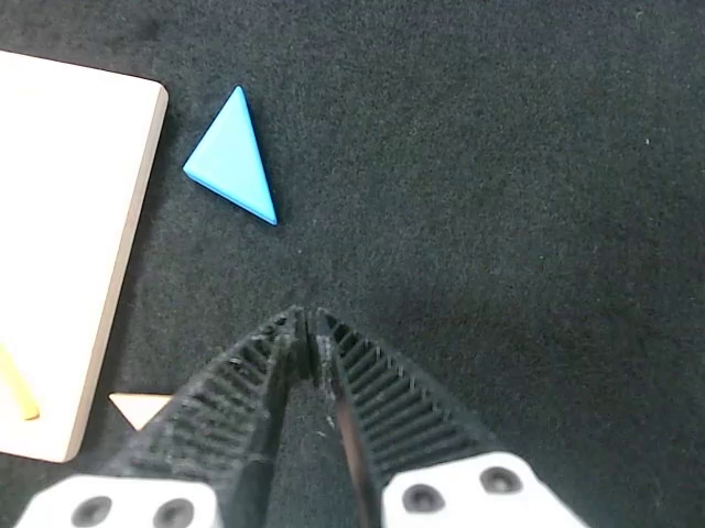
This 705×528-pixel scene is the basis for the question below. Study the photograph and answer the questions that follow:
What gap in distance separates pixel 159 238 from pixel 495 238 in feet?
0.365

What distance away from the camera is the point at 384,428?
9.1 centimetres

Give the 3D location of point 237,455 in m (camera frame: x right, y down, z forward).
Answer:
(-0.018, 0.033, 0.084)

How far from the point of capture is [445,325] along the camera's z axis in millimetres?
163

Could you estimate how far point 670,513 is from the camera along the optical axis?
0.515 feet

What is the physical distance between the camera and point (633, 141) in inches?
6.97

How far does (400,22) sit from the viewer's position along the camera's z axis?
181mm

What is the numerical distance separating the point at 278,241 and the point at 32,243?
75mm

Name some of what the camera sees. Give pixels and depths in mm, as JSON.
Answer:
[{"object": "blue triangle", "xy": [234, 160], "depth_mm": 160}]

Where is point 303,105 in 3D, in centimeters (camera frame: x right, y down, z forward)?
(-1.5, -5.3, 17.3)

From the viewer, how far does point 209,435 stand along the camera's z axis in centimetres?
8.8

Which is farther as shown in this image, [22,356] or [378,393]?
[22,356]

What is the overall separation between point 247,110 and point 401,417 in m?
0.114

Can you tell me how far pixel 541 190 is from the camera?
172 millimetres

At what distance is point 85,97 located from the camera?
0.535 feet

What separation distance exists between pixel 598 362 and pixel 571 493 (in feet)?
0.137

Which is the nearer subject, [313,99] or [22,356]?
[22,356]
